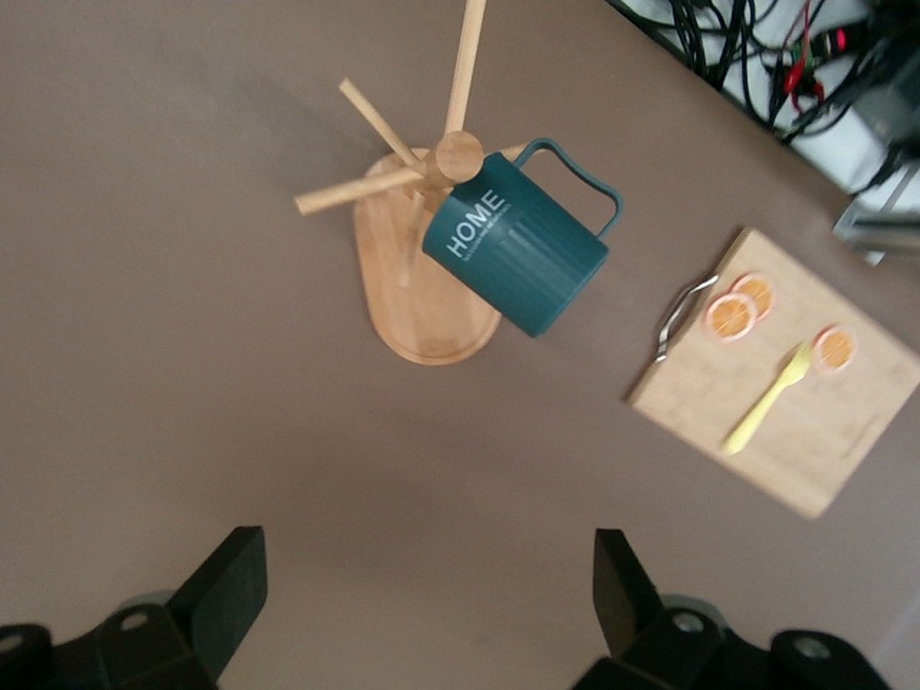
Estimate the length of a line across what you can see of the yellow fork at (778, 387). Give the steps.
True size ~ 16.2 cm
Opposite edges: (727, 455), (810, 347)
Size in the image = sqrt((810 - 727)**2 + (455 - 347)**2) = 136 px
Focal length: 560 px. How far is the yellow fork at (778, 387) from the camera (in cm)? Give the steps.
Depth = focal length * true size / size in the image = 560 * 16.2 / 136 = 66.7 cm
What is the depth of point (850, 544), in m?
0.766
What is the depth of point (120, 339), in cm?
53.9
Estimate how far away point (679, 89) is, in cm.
57.8
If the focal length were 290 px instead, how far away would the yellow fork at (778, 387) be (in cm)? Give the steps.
Depth = focal length * true size / size in the image = 290 * 16.2 / 136 = 34.5 cm
